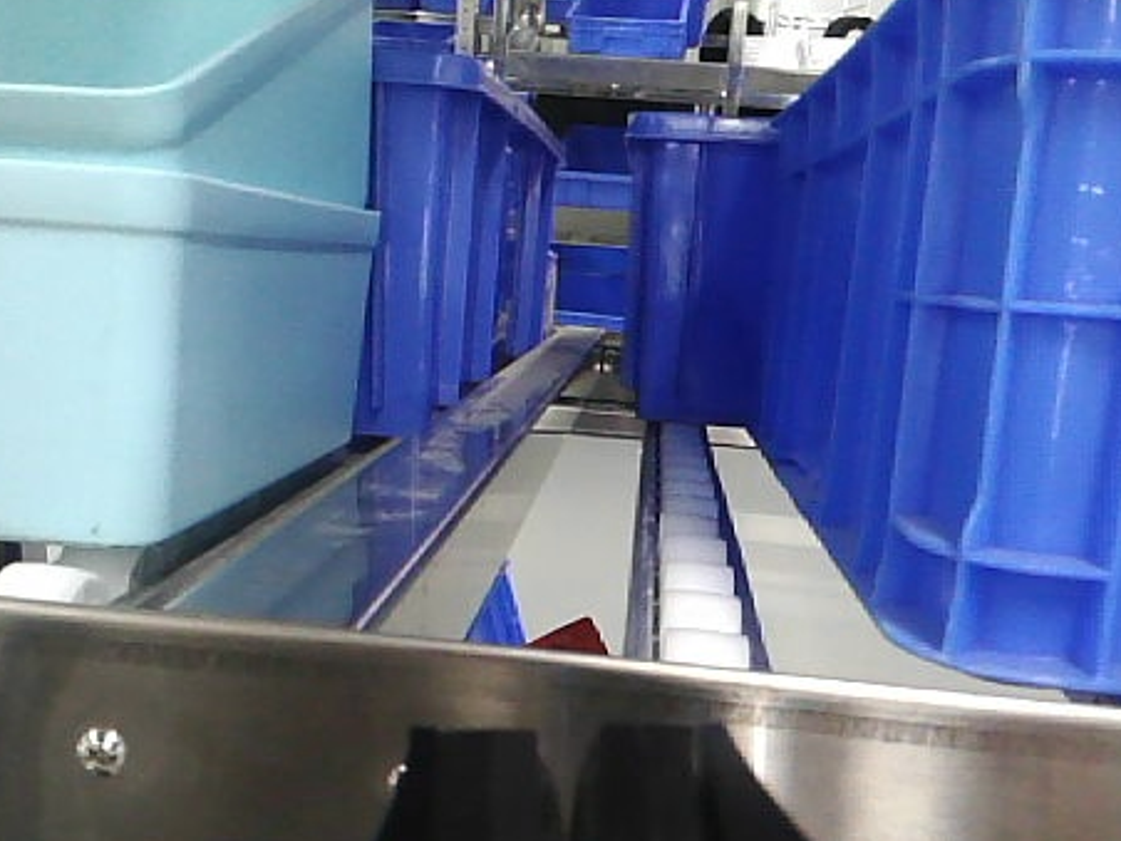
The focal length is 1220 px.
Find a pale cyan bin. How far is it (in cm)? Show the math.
Location: (23, 346)
Edges: (48, 539), (73, 165)
Span in pixels = sqrt((73 - 48)**2 + (539 - 165)**2) = 375 px
True span ~ 10.1 cm
Distance = focal length * true span / span in pixels = 1220 * 10.1 / 375 = 32.9 cm
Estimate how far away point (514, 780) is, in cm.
9.8
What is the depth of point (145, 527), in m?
0.338
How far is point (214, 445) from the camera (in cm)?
36.8
